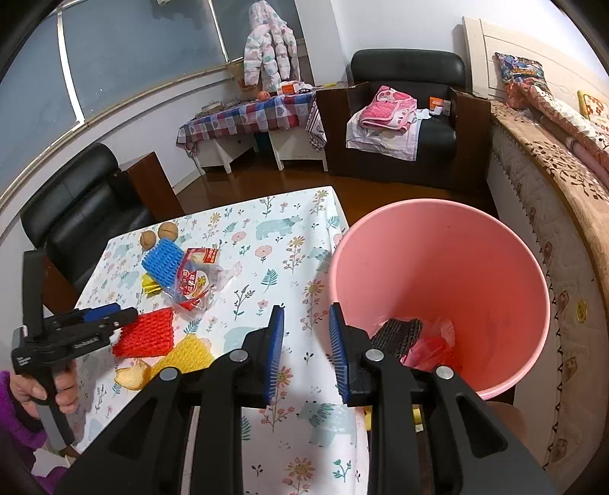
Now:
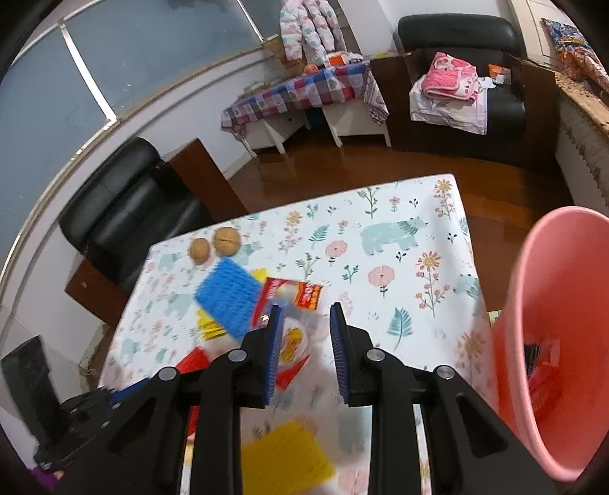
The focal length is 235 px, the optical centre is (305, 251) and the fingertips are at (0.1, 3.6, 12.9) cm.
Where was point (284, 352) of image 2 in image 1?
[194, 292]
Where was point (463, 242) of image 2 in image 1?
[323, 229]
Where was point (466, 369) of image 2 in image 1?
[309, 303]
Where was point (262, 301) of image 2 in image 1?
[183, 262]
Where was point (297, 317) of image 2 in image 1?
[203, 269]
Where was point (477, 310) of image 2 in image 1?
[320, 267]
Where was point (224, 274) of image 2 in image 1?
[163, 247]
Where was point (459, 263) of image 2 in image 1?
[315, 241]
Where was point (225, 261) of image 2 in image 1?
[165, 239]
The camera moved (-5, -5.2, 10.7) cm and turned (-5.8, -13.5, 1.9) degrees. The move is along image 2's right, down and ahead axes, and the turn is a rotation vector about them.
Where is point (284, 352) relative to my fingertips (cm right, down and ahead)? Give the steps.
Match in image 1: (194, 292)
Lens distortion: small
With the camera's turn undone = (194, 292) rotated by (5.8, 13.5, -1.9) degrees = (258, 268)
Disparity in y = 268 − 352 = -84 px
Pixels from centre = 268 − 251 = 17 px
Depth = (focal length × move down − pixels from centre × move ahead) ÷ disparity = (235 × (-5.2) − 17 × 10.7) ÷ (-84) = (-1222 − 181.9) ÷ (-84) = -1403.9 ÷ (-84) = 16.7 cm
Right of the camera ≈ -1.6 cm
Down from the camera ≈ 7.8 cm
From the fingertips = (right, down, depth) − fingertips = (-1.6, 7.8, 16.7) − (0.1, 3.6, 12.9) = (-1.7, 4.2, 3.8) cm
Is that point where the fingertips would close? no
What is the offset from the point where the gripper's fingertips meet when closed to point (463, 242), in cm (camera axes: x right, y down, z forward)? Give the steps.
Match in image 1: (323, 229)
Lens distortion: too large to triangulate
Depth by eye ≈ 17.2 cm
Right of the camera ≈ 13.8 cm
Down from the camera ≈ -0.7 cm
From the fingertips = (right, down, depth) − fingertips = (13.8, -0.7, 17.2) − (0.1, 3.6, 12.9) = (13.7, -4.3, 4.3) cm
Is that point where the fingertips would close? no
